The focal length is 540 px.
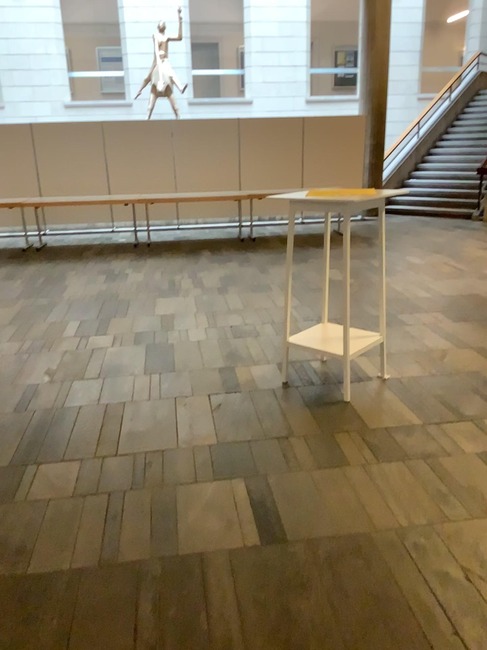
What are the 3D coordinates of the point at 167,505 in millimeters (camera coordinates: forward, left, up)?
(2322, 333, -785)

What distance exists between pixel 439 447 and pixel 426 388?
702mm

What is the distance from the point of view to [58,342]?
4.32 meters

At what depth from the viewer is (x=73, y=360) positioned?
13.0ft

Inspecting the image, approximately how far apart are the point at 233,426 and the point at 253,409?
233mm

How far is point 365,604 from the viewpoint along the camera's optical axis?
1.79 meters

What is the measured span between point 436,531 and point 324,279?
77.3 inches

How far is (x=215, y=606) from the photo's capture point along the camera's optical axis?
1.80m

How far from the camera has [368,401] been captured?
10.6ft

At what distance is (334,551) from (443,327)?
2.80m

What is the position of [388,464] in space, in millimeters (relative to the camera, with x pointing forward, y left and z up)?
(2572, -686, -676)

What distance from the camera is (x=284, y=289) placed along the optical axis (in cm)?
334

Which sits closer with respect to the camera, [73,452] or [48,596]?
[48,596]

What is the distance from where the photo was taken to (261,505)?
2.31 m

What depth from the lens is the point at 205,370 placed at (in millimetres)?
3701

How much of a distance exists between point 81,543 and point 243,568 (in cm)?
65

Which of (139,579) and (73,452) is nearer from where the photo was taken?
(139,579)

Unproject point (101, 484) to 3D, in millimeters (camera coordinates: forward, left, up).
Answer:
(2473, 657, -743)

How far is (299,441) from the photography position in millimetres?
2793

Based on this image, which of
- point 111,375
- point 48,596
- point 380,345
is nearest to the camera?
point 48,596

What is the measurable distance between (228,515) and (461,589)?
913mm

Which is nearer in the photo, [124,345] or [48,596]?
[48,596]

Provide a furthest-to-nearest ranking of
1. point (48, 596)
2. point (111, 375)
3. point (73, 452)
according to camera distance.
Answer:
point (111, 375) > point (73, 452) > point (48, 596)
